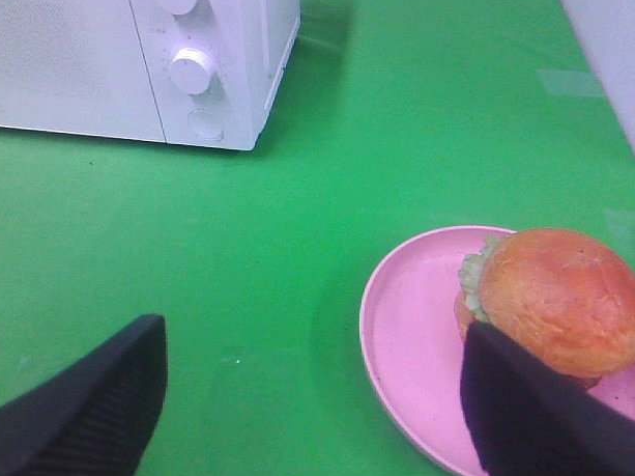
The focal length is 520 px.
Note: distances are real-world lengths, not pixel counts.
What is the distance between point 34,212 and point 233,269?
20.6 centimetres

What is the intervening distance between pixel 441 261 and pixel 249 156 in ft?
0.757

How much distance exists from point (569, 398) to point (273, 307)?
340 millimetres

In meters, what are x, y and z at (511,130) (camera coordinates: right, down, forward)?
(0.214, -0.119, 0.570)

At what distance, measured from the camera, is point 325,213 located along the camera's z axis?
48.8cm

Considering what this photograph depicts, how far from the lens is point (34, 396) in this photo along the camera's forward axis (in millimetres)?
81

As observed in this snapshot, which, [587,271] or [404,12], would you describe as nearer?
[587,271]

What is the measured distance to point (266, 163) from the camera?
535 mm

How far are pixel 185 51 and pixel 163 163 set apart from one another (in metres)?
0.135

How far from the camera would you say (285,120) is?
0.584 metres

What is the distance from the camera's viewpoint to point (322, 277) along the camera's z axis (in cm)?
43.8

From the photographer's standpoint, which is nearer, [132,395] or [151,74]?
[132,395]

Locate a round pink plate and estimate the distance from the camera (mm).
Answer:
[413, 332], 400 mm

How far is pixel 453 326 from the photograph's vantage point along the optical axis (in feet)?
1.324

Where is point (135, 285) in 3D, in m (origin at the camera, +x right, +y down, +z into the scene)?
(-0.151, 0.039, 0.434)

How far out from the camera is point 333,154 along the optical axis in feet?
1.787

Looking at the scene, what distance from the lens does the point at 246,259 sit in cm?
45.1
